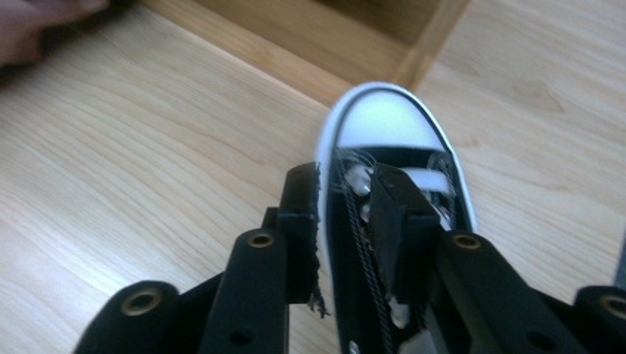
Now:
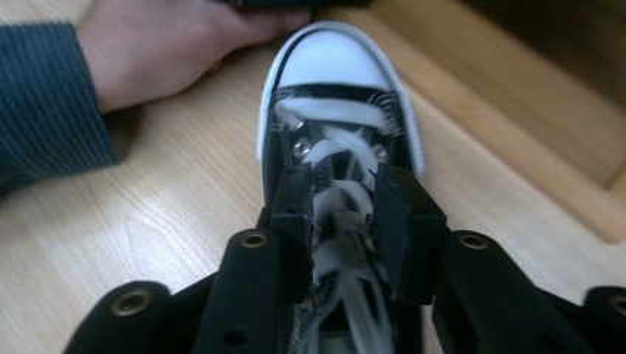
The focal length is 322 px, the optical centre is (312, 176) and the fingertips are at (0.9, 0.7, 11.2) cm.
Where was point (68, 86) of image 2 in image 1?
out of view
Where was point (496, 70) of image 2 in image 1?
[288, 20]
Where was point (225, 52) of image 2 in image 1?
[21, 33]
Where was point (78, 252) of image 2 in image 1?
out of view
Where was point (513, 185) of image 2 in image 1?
[312, 108]
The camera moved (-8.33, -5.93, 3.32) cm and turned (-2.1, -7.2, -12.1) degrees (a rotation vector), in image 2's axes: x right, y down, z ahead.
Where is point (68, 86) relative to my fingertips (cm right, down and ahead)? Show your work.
Same point in image 1: out of view, so can't triangulate
Estimated depth ≈ 15.5 cm
Right of the camera ≈ -11.9 cm
Down from the camera ≈ -4.4 cm
Offset = (right, down, depth) - fingertips = (-11.9, -4.4, 15.5) - (0.9, 0.7, 11.2) = (-12.8, -5.1, 4.3) cm
Between the fingers? no
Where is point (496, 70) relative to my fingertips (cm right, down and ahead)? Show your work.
Same point in image 1: (288, 20)
Lens distortion: small
Corrected for the turn = (288, 20) rotated by (2.1, 7.2, 12.1) degrees = (363, 7)
Disparity in x = 363 - 496 = -133 px
Pixels from centre = 363 - 312 = 51 px
Depth = (focal length · move right - pixels from centre · move ahead) / disparity = (322 · (-8.33) - 51 · 3.32) / (-133) = (-2682.26 - 169.32) / (-133) = -2851.58 / (-133) = 21.4 cm
Right of the camera ≈ 12.4 cm
Down from the camera ≈ -7.2 cm
Offset = (right, down, depth) - fingertips = (12.4, -7.2, 21.4) - (0.9, 0.7, 11.2) = (11.5, -7.9, 10.2) cm
Between the fingers? no
